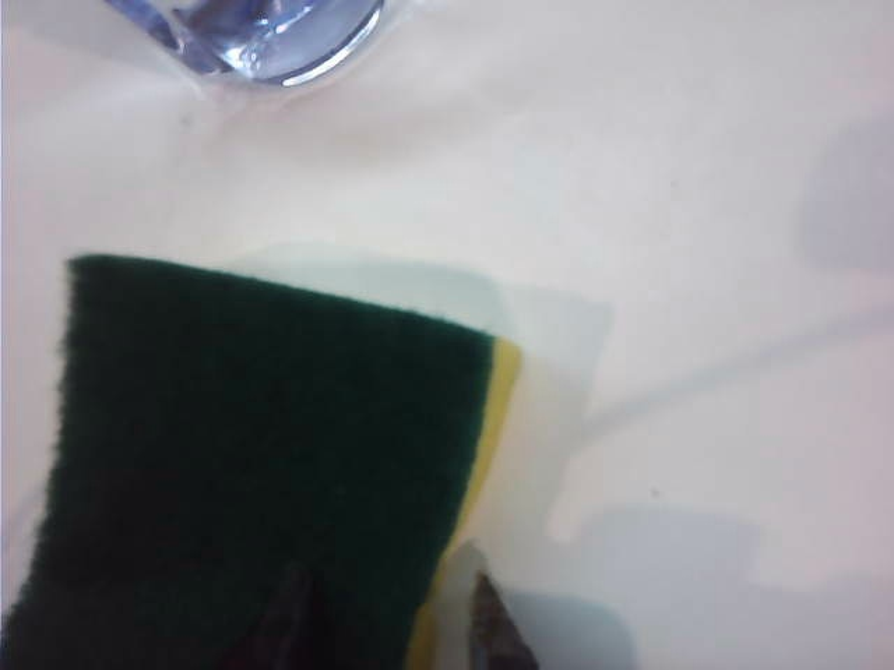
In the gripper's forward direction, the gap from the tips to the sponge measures 1.1 inches.
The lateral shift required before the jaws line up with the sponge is 1.1 inches left.
